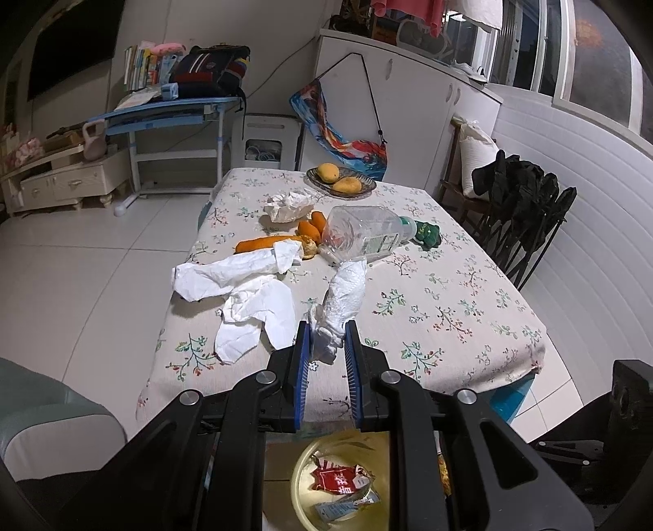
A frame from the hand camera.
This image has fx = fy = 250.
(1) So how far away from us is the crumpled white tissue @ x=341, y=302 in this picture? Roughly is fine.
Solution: 12 centimeters.
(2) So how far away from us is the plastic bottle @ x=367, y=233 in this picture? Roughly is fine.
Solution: 29 centimeters.
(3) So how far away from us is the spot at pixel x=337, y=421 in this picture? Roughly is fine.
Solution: 20 centimeters.
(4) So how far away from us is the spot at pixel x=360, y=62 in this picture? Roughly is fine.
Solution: 95 centimeters.
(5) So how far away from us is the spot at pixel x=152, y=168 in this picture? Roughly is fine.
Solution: 129 centimeters.
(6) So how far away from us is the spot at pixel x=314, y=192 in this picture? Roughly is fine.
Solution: 48 centimeters.
